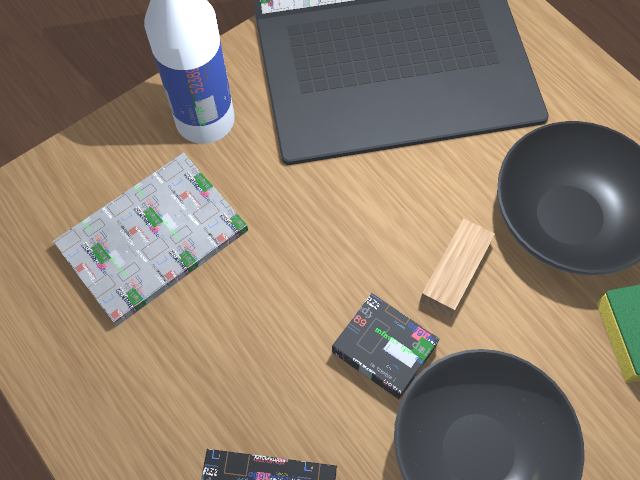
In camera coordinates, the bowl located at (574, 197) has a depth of 36.6 inches.
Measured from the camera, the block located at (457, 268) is 34.1 inches away.
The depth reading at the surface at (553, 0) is 76.0 inches.
